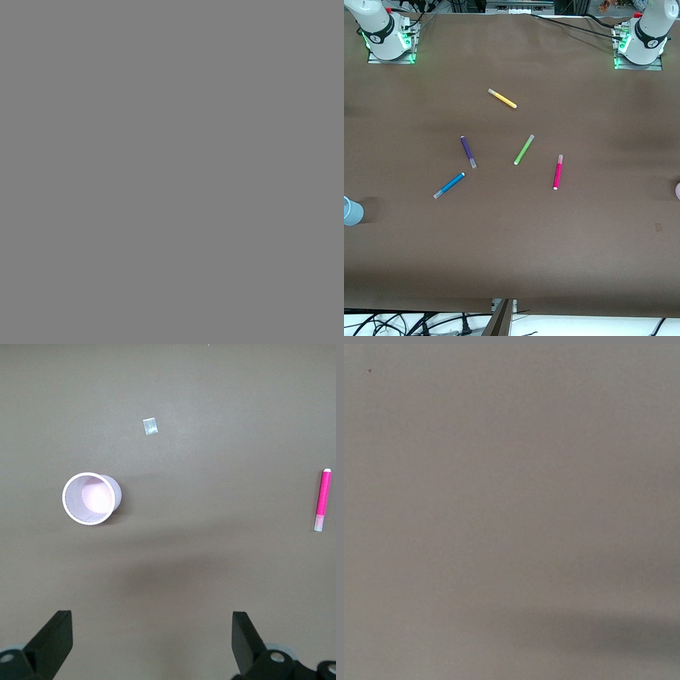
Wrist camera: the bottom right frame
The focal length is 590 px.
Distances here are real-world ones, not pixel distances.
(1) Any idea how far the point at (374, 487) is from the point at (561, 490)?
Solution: My estimate is 18.1 cm.
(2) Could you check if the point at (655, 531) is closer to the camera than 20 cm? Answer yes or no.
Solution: no
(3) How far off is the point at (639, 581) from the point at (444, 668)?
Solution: Straight line: 23.2 cm.
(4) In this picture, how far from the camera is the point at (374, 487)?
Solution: About 56.7 cm.
